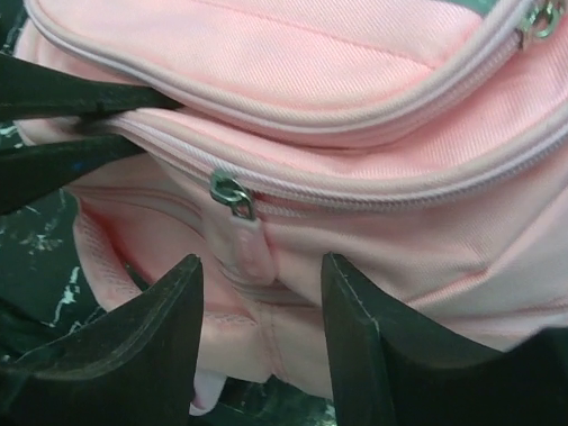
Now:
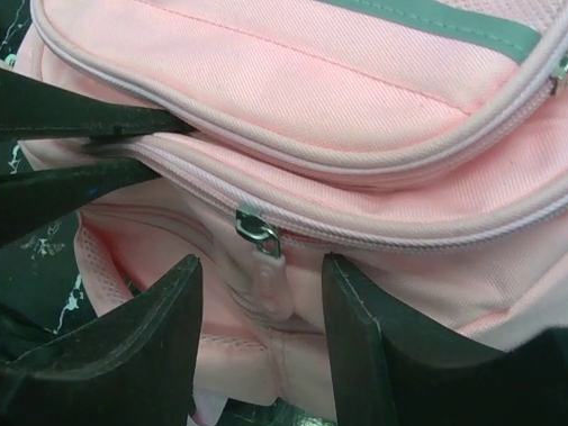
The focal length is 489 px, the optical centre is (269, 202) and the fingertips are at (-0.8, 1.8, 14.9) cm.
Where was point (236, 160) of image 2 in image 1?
[214, 130]
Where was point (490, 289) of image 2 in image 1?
[466, 251]
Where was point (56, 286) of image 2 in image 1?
[53, 280]
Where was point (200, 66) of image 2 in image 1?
[180, 41]
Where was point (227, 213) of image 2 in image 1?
[205, 180]
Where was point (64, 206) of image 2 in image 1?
[49, 181]
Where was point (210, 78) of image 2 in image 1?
[189, 51]
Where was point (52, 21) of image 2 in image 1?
[44, 9]
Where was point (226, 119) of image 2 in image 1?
[202, 88]
